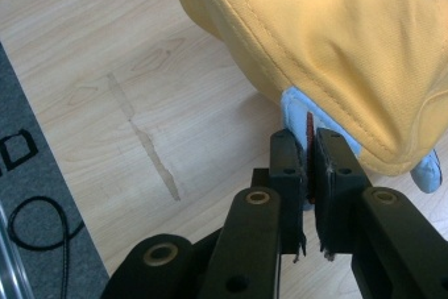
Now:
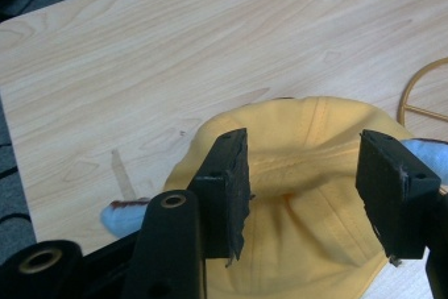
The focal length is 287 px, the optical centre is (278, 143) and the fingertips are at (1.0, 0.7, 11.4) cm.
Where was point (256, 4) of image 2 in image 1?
out of view
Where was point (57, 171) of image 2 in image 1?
[61, 98]
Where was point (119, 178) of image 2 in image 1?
[121, 105]
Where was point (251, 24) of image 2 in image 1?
out of view
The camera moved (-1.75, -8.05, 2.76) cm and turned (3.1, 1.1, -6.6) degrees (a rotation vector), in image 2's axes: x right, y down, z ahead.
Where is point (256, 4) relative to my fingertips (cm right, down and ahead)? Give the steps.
Same point in image 1: out of view, so can't triangulate
Estimated depth ≈ 31.4 cm
Right of the camera ≈ -2.4 cm
Down from the camera ≈ -15.4 cm
Offset = (right, down, depth) - fingertips = (-2.4, -15.4, 31.4) - (1.0, 0.7, 11.4) = (-3.4, -16.1, 20.0) cm
Between the fingers? no
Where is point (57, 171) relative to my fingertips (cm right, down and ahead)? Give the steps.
Same point in image 1: (61, 98)
Lens distortion: small
With the camera's turn undone = (61, 98) rotated by (-3.1, -1.1, 6.6) degrees = (60, 88)
Disparity in y = 88 - 171 = -83 px
Pixels from centre = 88 - 143 = -55 px
Depth = (focal length × move down - pixels from centre × move ahead) / disparity = (287 × (-8.05) - (-55) × 2.76) / (-83) = (-2310.35 - (-151.8)) / (-83) = -2158.55 / (-83) = 26.0 cm
Right of the camera ≈ -20.2 cm
Down from the camera ≈ 2.6 cm
Offset = (right, down, depth) - fingertips = (-20.2, 2.6, 26.0) - (1.0, 0.7, 11.4) = (-21.2, 1.9, 14.6) cm
Between the fingers? no
